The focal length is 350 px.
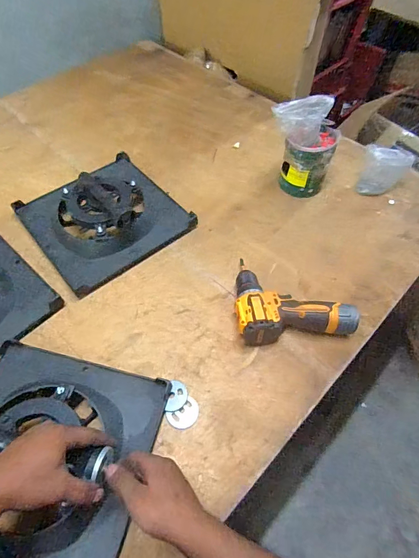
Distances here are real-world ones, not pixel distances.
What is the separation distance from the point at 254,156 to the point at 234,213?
0.207 meters

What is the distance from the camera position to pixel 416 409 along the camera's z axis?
53.77 inches

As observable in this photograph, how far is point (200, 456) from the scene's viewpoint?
518mm

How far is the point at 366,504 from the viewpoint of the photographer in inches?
44.97

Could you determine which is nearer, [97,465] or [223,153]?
[97,465]

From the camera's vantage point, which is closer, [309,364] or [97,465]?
[97,465]

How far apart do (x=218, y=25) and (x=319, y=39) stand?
1.264 ft

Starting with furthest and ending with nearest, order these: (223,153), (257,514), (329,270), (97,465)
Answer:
1. (257,514)
2. (223,153)
3. (329,270)
4. (97,465)

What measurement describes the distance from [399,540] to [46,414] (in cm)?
118.9

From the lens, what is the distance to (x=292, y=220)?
783 mm

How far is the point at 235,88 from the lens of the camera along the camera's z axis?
1070 millimetres

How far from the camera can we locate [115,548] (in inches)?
17.76

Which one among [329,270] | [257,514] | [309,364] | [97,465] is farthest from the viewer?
[257,514]

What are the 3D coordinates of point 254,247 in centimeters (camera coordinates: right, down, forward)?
(9.6, -6.6, 74.1)

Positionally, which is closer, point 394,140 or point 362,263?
point 362,263

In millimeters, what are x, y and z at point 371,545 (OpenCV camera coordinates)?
(500, 823, 1084)

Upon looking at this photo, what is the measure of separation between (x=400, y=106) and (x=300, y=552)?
6.224ft

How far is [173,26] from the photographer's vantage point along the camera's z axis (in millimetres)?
1216

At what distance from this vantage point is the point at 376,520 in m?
1.125

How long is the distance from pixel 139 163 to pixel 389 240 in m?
0.604

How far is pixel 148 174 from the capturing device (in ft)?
2.797

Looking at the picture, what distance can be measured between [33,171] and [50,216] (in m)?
0.190

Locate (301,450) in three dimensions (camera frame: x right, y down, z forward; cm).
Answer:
(31.5, 58.6, 120.2)
